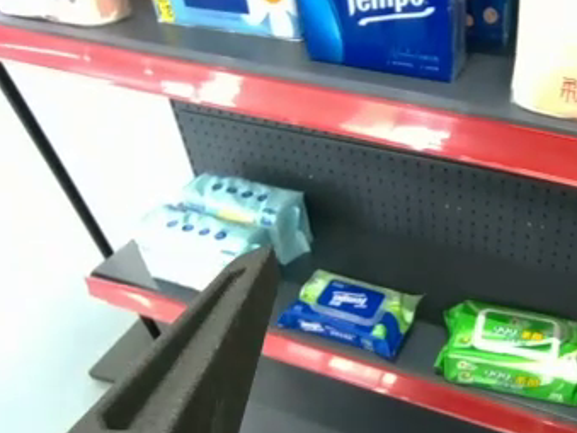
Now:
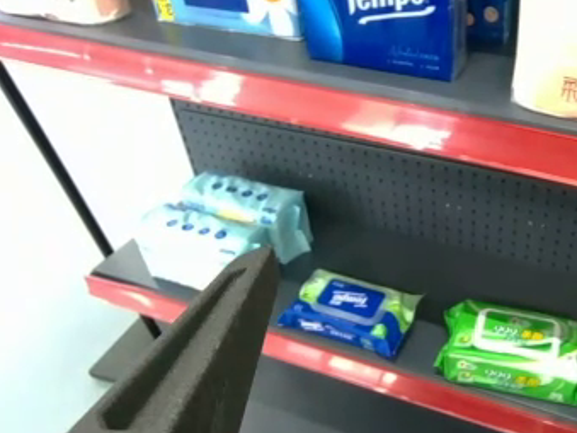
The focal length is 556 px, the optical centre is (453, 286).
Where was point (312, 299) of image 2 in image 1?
[312, 299]
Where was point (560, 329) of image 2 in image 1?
[560, 330]
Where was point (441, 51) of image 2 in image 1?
[441, 52]
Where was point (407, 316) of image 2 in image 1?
[407, 316]
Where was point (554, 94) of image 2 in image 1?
[553, 95]
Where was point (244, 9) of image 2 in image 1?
[244, 10]
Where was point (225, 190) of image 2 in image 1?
[225, 191]
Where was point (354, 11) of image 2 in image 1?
[354, 12]
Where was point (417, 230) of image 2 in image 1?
[417, 231]
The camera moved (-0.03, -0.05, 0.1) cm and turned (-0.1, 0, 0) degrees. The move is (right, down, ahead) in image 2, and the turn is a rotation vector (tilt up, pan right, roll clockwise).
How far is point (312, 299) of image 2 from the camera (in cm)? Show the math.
Same point in image 1: (312, 299)
Lens distortion: small
Without the rotation = (312, 299) rotated by (0.1, 0, 0) degrees = (312, 298)
Shift in y = 298 - 299 = -1 px, too small to triangulate
Estimated depth ~ 77.3 cm
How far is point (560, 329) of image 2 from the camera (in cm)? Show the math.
Same point in image 1: (560, 330)
Lens distortion: small
Without the rotation = (560, 330) rotated by (0.1, 0, 0) degrees = (560, 329)
Shift in x = 560 - 560 = 0 px, too small to triangulate
Estimated depth ~ 72.0 cm
